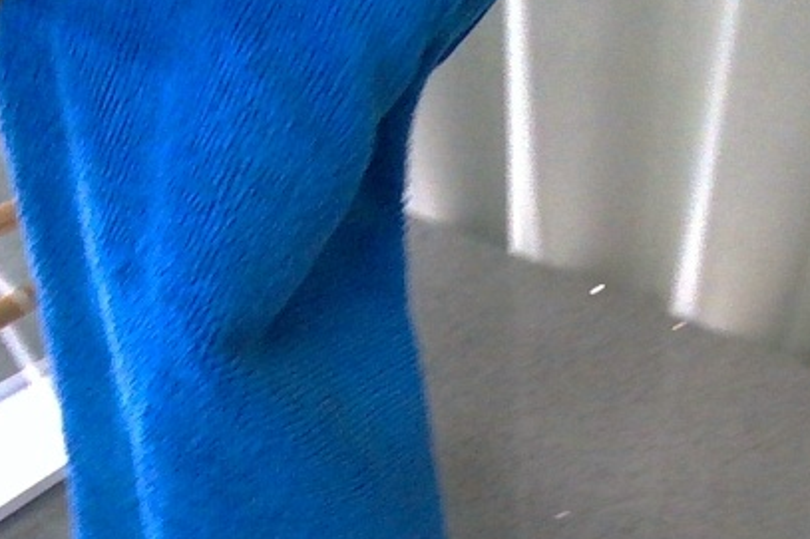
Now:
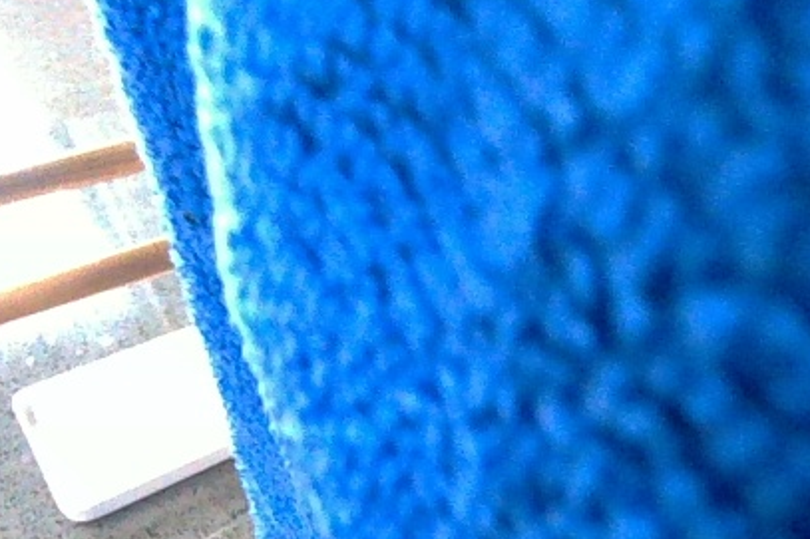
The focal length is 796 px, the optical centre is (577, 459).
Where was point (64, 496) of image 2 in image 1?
out of view
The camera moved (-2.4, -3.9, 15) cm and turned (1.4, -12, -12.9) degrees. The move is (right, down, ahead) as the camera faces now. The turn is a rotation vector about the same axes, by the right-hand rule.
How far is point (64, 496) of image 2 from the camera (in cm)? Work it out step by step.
In image 1: out of view, so can't triangulate
Depth by eye ≈ 38.6 cm
